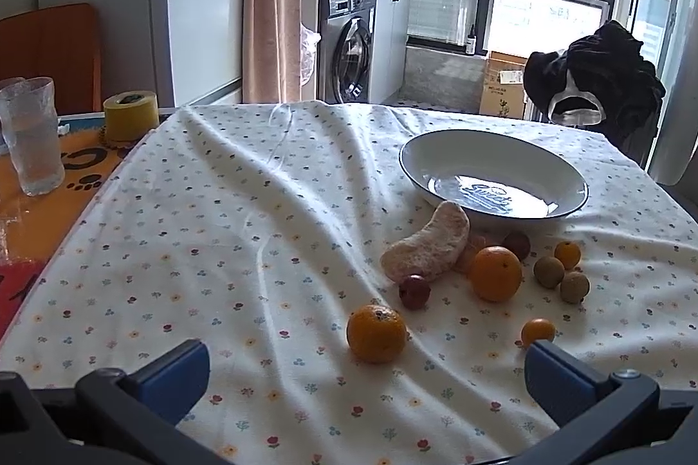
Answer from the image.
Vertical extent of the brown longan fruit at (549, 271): 19mm.
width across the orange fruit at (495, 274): 43mm.
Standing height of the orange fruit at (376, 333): 33mm.
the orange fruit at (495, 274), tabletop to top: 37mm.
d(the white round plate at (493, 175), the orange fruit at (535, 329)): 265mm.
